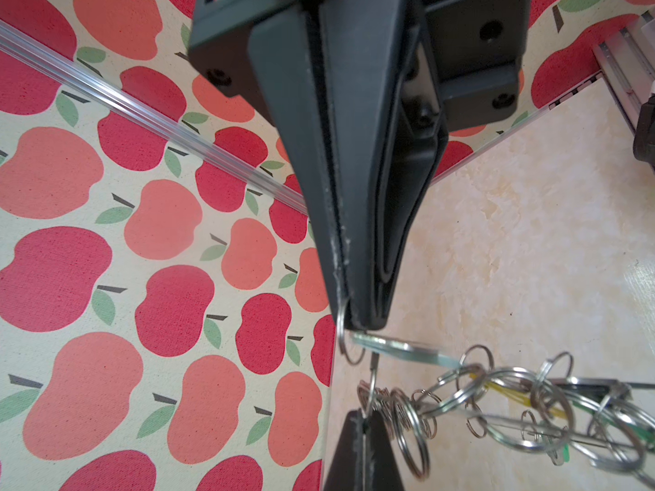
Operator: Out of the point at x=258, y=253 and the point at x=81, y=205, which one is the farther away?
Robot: the point at x=258, y=253
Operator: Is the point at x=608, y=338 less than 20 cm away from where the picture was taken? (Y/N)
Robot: N
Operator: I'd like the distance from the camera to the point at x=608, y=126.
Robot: approximately 43.6 cm
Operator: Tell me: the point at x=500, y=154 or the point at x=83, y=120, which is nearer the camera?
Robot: the point at x=500, y=154
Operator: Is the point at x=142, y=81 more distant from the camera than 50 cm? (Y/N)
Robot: Y
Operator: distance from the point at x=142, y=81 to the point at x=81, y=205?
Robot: approximately 27.8 cm
